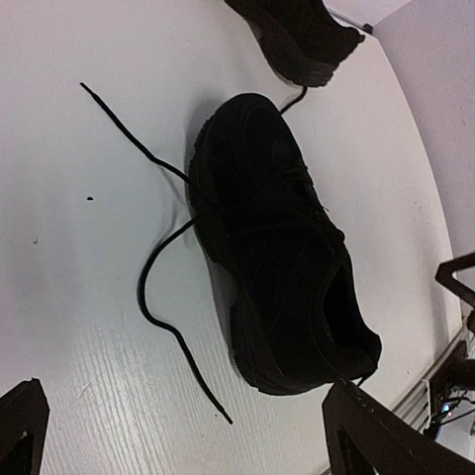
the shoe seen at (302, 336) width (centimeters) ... 10.2
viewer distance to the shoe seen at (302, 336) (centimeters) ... 24.6
